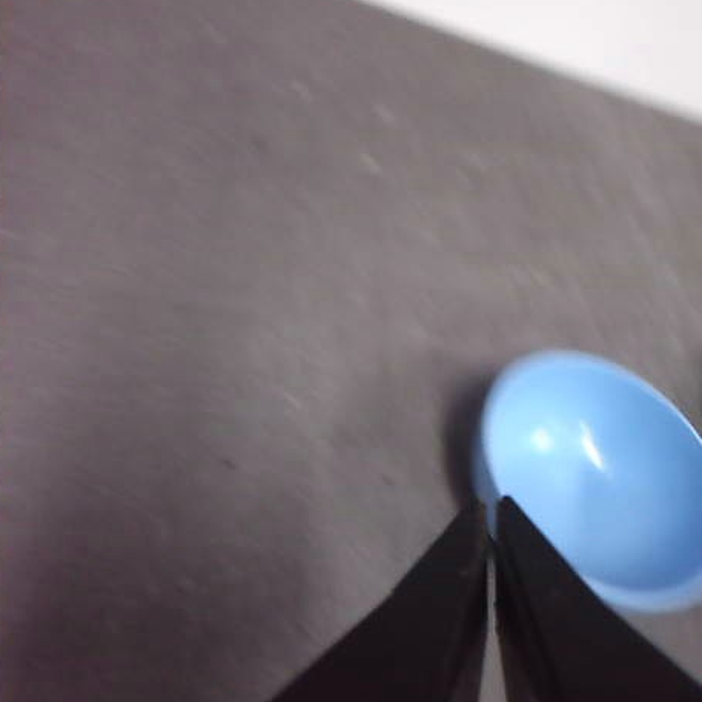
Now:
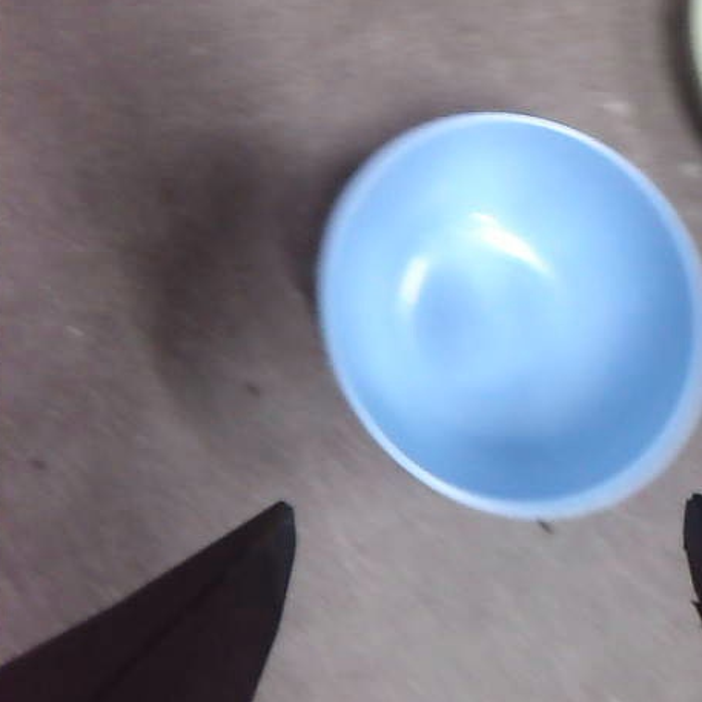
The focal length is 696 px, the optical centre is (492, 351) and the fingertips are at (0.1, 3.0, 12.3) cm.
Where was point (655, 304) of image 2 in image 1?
[691, 516]
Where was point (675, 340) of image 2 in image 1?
out of view
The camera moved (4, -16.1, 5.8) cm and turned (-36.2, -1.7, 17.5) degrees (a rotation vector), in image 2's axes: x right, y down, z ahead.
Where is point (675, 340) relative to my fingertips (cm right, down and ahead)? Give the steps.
Match in image 1: out of view, so can't triangulate
Depth ≈ 26.2 cm
Right of the camera = (x − centre x) × depth / focal length = (675 − 492) × 26.2 / 696 = 6.9 cm
Down from the camera = (y − centre y) × depth / focal length = (340 − 351) × 26.2 / 696 = -0.4 cm
Offset = (right, down, depth) − fingertips = (6.9, -0.4, 26.2) − (0.1, 3.0, 12.3) = (6.8, -3.4, 13.9) cm
Is that point where the fingertips would close? no
